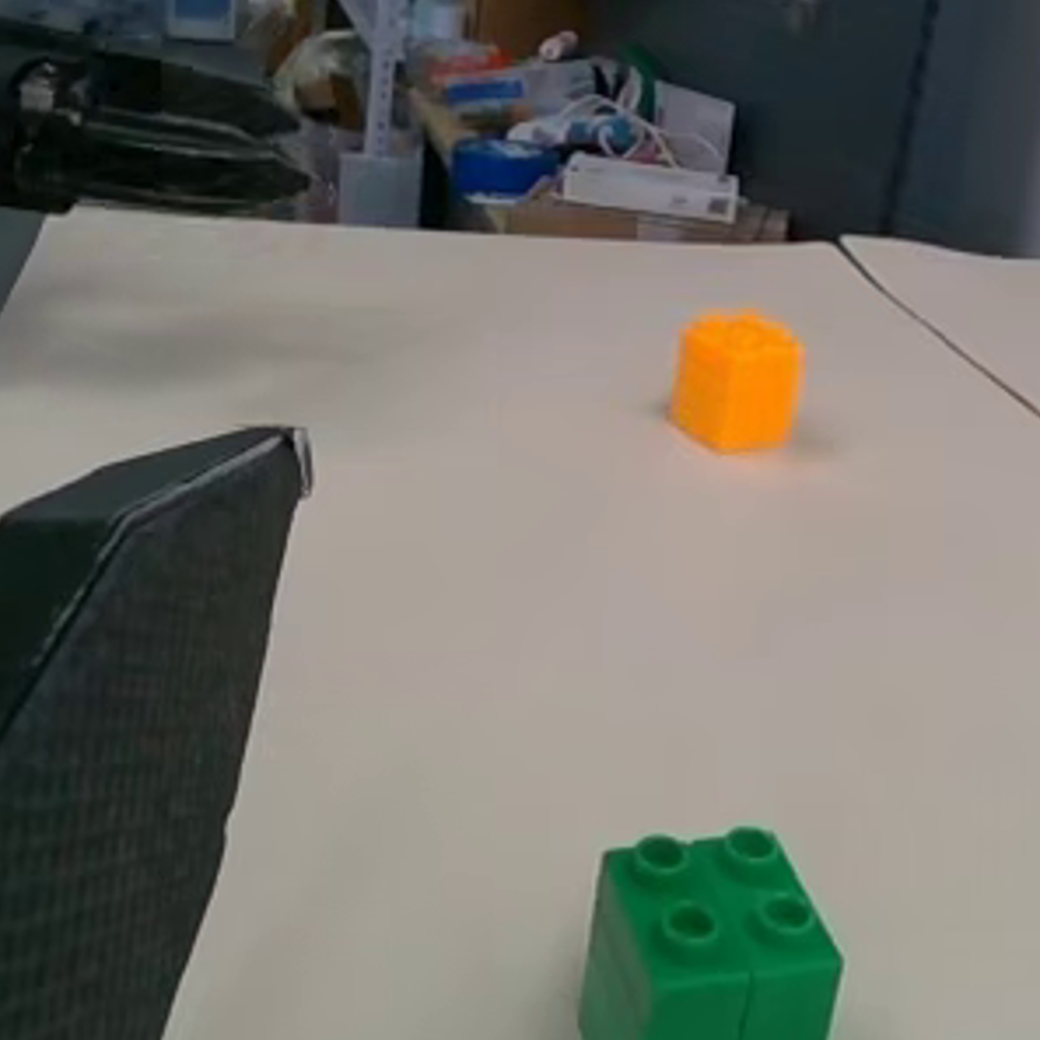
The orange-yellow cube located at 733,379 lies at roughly 46.8cm from the camera.
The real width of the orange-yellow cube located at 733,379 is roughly 4.3cm.
